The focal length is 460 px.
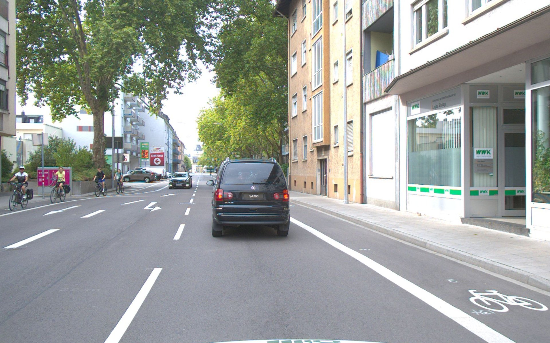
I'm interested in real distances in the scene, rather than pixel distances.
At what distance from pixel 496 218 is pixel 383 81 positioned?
272 inches

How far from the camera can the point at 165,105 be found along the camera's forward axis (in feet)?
176

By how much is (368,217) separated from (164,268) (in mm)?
7845

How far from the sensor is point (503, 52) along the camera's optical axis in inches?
392

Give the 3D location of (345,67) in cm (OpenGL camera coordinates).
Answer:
(274, 398, -1912)

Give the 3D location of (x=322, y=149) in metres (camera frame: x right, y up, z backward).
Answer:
(2.35, 1.01, -25.02)

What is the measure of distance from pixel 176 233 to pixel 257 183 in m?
2.72

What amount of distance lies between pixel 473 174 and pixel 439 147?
152 inches

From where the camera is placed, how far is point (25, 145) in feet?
198

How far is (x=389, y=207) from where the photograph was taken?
1644 centimetres

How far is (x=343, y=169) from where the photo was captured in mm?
21598

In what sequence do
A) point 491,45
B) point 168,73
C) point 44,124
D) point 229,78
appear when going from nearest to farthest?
point 491,45 → point 229,78 → point 168,73 → point 44,124

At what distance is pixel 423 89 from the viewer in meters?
13.9

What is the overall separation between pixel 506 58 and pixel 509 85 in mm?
1938

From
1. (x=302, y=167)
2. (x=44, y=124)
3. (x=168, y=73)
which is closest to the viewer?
(x=302, y=167)

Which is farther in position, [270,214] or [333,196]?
[333,196]

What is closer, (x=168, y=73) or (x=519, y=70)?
(x=519, y=70)

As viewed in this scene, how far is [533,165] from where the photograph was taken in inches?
363

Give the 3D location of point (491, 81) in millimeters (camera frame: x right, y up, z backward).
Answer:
(5339, 2099, -11616)

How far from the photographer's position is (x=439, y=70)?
38.3ft

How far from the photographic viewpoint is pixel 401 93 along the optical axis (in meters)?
15.1

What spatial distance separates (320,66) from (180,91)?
28.0 metres

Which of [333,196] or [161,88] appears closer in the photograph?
[333,196]
